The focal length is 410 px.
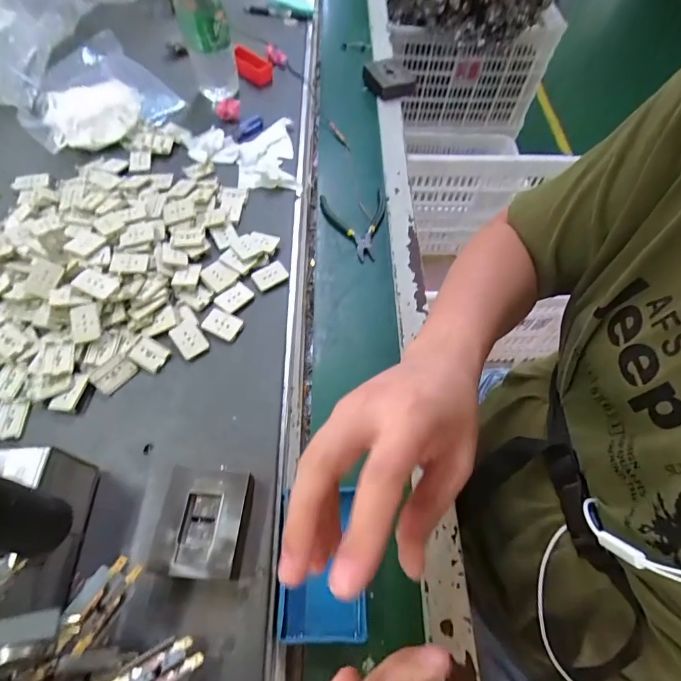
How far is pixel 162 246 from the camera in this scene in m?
0.477

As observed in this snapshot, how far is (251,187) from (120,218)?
0.167 meters

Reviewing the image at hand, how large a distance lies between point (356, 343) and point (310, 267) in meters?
0.131

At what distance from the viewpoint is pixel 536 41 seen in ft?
4.440

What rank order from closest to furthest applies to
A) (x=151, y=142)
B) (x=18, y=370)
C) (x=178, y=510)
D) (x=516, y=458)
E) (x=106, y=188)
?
1. (x=178, y=510)
2. (x=516, y=458)
3. (x=18, y=370)
4. (x=106, y=188)
5. (x=151, y=142)

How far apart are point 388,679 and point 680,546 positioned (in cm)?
17.9

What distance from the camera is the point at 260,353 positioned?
439 mm

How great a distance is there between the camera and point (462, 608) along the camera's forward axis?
352 mm

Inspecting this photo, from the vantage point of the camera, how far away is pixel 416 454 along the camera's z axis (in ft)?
0.576

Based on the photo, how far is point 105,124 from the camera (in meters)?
0.543

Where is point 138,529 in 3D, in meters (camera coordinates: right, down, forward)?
(-0.173, 0.162, 0.356)

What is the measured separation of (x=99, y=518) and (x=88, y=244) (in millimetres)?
280

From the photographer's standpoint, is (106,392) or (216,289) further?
(216,289)

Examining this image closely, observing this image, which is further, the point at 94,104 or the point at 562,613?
the point at 94,104

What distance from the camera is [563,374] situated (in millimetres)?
345

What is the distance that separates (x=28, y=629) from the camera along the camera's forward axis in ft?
0.782

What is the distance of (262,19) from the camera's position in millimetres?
763

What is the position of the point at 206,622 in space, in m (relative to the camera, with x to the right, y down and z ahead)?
(-0.103, 0.216, 0.318)

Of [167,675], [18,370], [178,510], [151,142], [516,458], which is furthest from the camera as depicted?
[151,142]

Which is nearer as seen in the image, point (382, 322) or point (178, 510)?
point (178, 510)

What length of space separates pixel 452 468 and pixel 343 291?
334 mm

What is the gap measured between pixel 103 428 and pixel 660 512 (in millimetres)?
437

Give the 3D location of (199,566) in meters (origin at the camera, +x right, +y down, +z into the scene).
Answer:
(-0.108, 0.173, 0.318)
